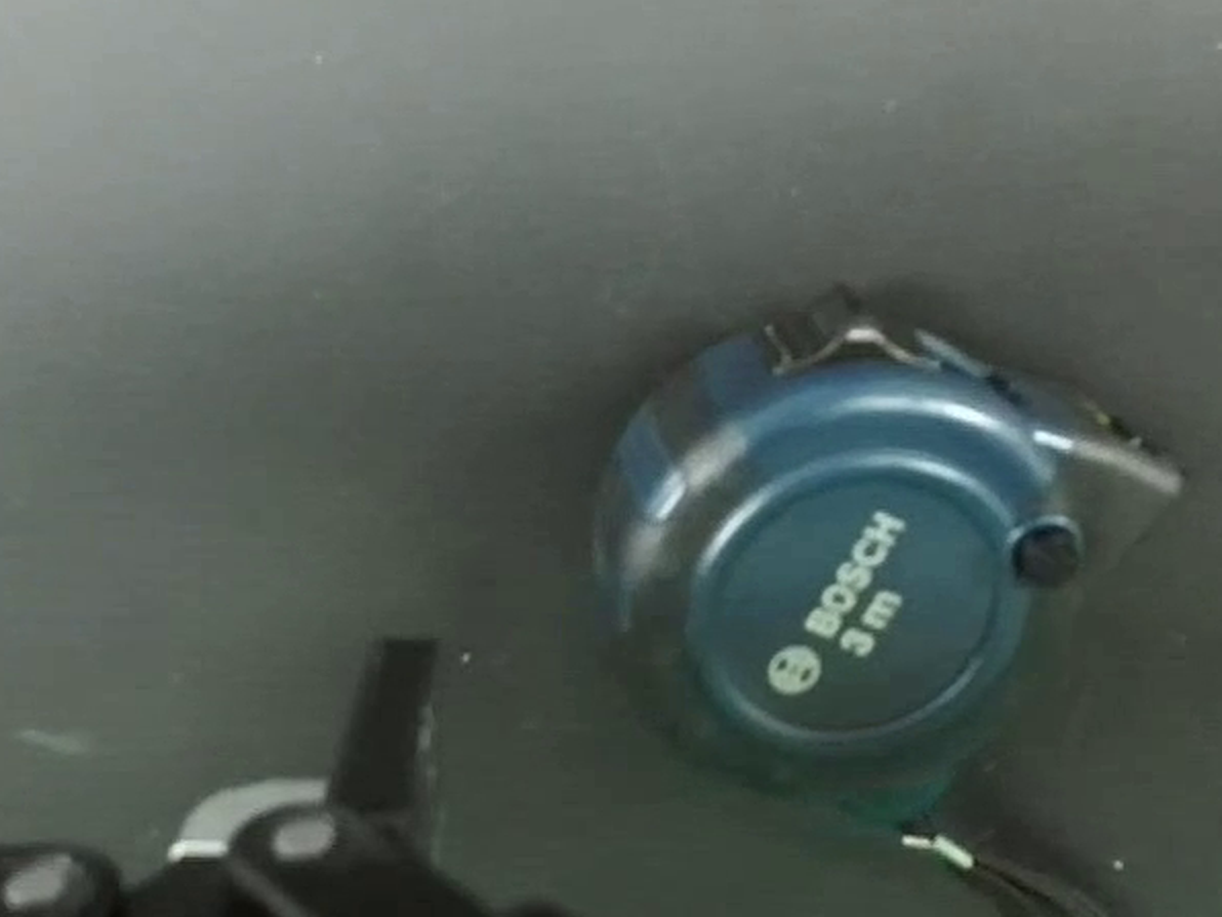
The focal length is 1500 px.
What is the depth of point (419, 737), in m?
0.135
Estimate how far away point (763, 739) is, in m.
0.194
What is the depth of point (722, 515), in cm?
18.1
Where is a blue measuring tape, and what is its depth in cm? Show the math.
Pixel: (860, 597)
Endpoints: (679, 746), (978, 360)
Apparent size = √((978 − 679)² + (746 − 360)²) = 488 px
True size ≈ 6.2 cm
Distance = focal length × true size ÷ apparent size = 1500 × 6.2 ÷ 488 = 19.1 cm
